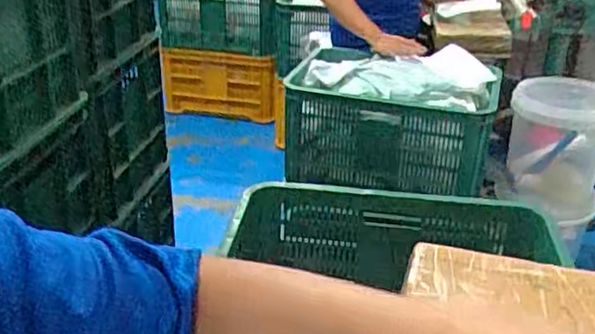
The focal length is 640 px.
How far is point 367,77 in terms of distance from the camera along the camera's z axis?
5.318ft

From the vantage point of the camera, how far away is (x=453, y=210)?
1.09 metres

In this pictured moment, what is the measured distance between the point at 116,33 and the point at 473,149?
83.9cm

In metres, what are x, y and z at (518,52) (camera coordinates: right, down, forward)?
(0.721, -0.375, 2.076)

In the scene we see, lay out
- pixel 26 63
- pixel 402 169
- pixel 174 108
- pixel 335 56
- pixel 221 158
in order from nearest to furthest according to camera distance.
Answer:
pixel 26 63 < pixel 402 169 < pixel 335 56 < pixel 221 158 < pixel 174 108

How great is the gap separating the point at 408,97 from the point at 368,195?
48.4 centimetres

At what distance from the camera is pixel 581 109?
155.0 cm

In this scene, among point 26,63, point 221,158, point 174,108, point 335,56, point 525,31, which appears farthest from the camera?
point 174,108

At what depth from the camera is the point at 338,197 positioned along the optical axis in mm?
1129

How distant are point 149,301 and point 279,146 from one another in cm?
209.4

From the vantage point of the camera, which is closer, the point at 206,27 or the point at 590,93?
the point at 590,93

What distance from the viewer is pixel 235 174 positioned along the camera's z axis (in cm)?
222.8

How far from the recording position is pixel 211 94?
8.179ft

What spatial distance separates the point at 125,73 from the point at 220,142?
1.19 metres

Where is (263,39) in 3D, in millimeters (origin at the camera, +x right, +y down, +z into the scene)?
(-120, -452, 2259)

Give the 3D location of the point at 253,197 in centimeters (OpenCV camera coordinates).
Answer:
(-8.3, 5.7, 119.5)

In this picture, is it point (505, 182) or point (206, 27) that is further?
point (206, 27)

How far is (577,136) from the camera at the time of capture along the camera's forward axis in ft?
5.14

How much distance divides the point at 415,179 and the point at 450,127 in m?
0.18

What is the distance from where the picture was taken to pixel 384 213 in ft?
3.72

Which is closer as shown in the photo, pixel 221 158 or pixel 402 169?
pixel 402 169

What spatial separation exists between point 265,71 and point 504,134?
97.3 cm

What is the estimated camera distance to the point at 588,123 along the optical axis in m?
1.52
